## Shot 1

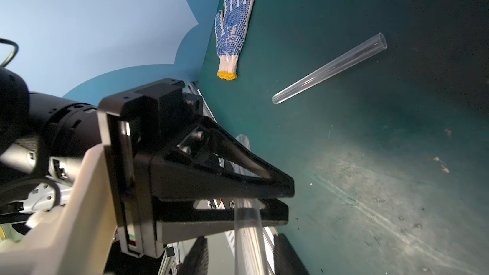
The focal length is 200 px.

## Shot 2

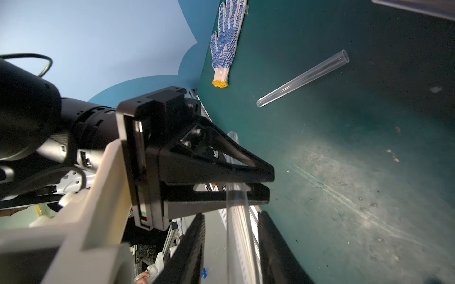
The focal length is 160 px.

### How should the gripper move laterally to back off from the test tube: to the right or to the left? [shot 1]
Left.

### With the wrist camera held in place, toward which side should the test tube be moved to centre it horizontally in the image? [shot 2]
Left.

